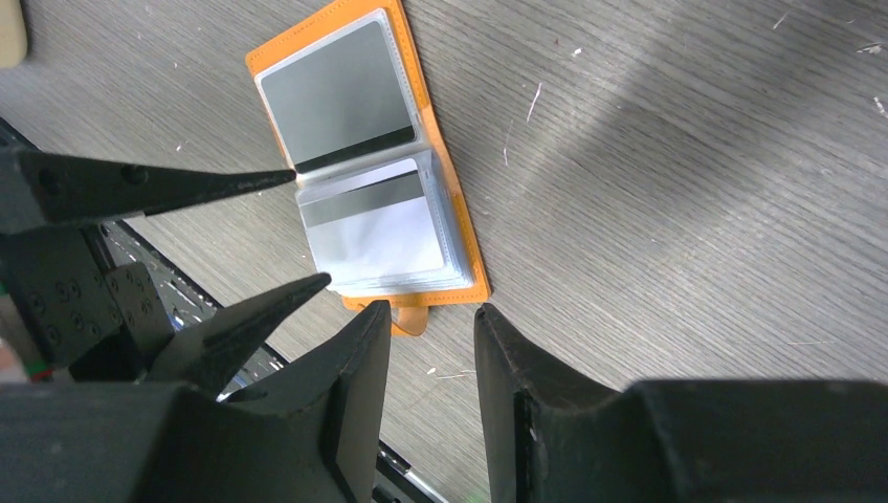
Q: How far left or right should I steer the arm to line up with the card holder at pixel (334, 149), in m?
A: left: 0.051 metres
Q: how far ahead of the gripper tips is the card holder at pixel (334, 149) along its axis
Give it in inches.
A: 4.5 inches
